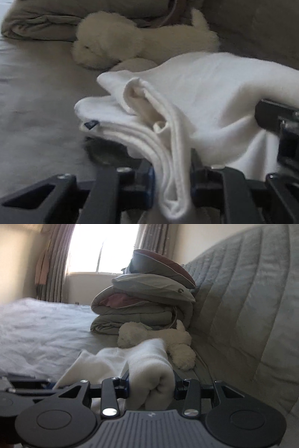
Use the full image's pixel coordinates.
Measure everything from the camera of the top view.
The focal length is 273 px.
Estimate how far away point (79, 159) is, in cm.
27.8
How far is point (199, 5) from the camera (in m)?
0.73
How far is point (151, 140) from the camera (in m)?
0.15
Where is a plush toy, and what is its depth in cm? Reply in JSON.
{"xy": [114, 43], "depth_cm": 45.9}
